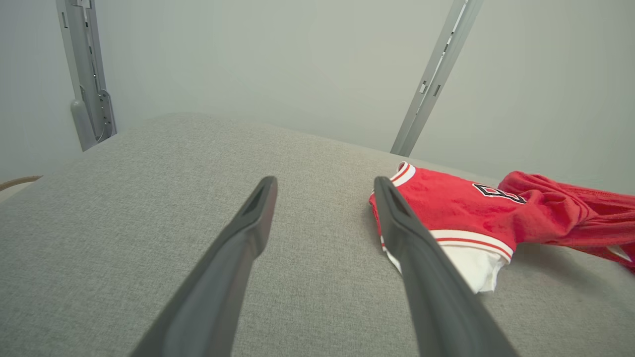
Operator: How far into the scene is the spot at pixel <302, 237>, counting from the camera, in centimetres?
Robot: 26 centimetres
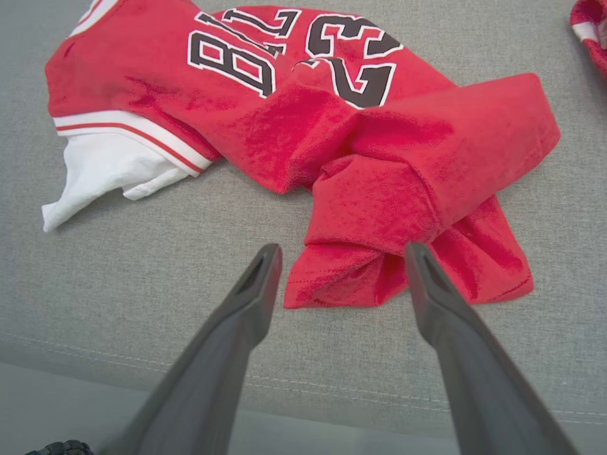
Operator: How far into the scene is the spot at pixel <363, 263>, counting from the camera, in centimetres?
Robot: 15 centimetres
